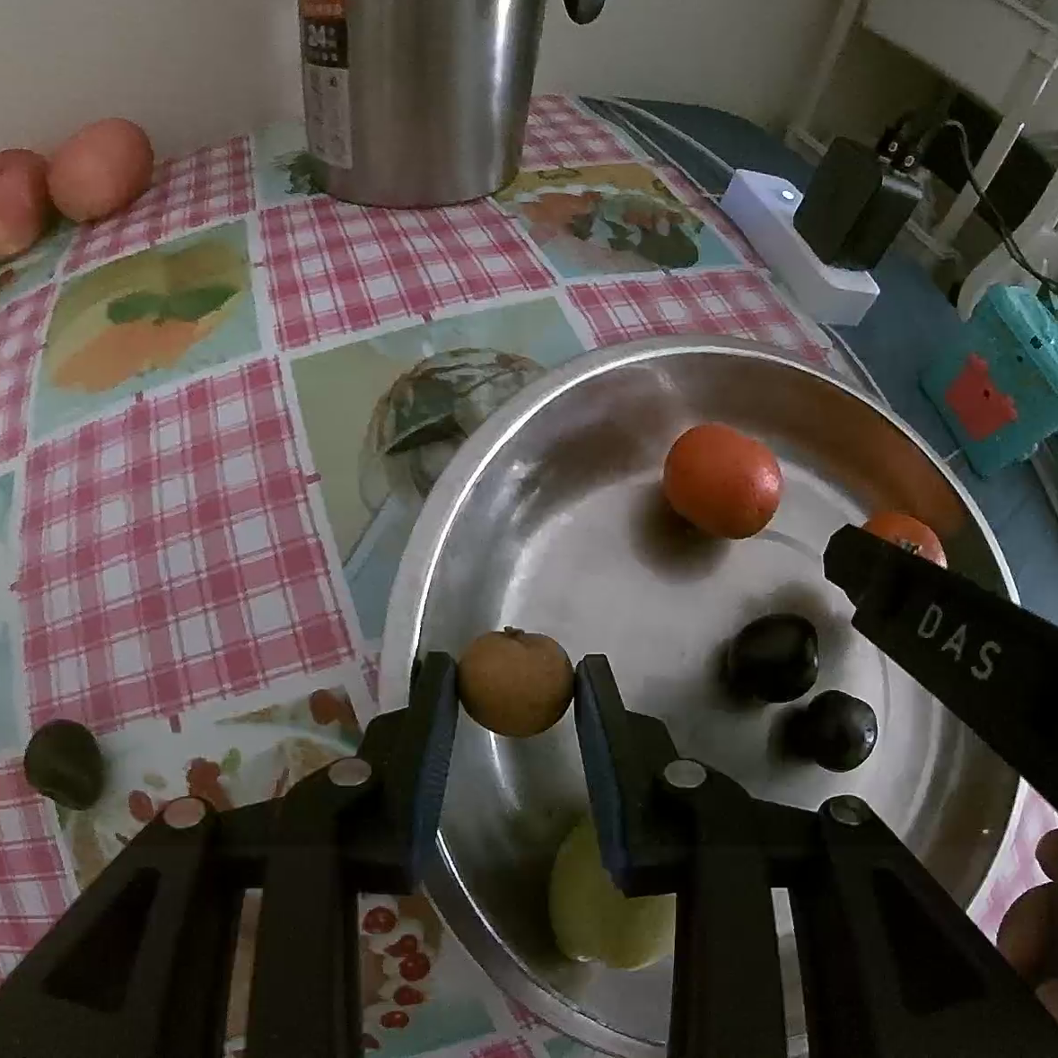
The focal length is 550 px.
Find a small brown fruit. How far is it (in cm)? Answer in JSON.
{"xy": [515, 680], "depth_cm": 11.1}
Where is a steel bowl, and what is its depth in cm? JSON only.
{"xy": [680, 358], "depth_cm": 17.6}
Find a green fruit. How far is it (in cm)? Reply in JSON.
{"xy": [602, 914], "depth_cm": 10.0}
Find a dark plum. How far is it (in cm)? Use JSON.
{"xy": [64, 764], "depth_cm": 10.6}
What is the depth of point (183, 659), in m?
0.144
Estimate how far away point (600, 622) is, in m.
0.165
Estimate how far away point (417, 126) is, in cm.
21.3
